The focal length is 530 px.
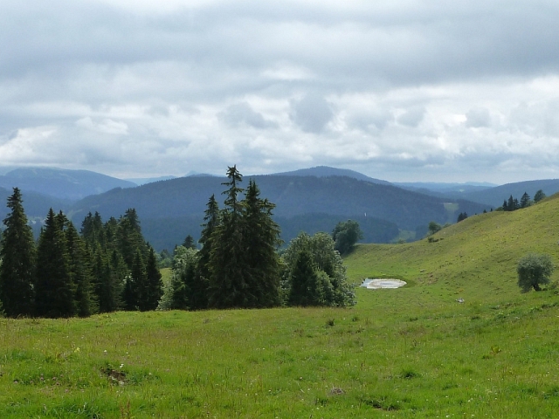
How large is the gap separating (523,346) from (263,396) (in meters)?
7.72

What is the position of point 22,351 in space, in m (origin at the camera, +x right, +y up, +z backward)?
(-6.41, -3.61, -14.73)

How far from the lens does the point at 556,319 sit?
57.5 feet

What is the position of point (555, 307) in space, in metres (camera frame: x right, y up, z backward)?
(11.10, -3.98, -20.13)

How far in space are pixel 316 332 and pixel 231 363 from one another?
7.41 meters

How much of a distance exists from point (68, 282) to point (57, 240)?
4.11 meters

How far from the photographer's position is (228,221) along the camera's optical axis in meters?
45.9

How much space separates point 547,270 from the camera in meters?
68.1

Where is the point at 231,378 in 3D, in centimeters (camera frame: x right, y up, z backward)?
(-114, -418, -1353)

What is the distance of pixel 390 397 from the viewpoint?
11.3m

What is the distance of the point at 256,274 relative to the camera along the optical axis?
45433 mm

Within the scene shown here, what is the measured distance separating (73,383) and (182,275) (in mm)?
44937

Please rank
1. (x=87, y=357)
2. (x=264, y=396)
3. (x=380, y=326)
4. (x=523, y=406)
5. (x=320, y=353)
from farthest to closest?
(x=380, y=326), (x=320, y=353), (x=87, y=357), (x=264, y=396), (x=523, y=406)

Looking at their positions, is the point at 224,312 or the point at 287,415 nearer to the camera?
the point at 287,415

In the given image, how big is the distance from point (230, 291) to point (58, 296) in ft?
58.7

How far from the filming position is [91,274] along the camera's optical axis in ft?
211

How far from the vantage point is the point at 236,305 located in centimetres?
4410

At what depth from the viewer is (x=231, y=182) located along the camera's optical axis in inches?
1899

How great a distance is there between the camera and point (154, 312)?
34.2 m

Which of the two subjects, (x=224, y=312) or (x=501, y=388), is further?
(x=224, y=312)

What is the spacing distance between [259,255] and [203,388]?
110ft

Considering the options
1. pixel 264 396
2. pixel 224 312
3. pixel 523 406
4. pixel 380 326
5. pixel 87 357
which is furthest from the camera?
pixel 224 312

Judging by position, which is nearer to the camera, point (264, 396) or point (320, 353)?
point (264, 396)
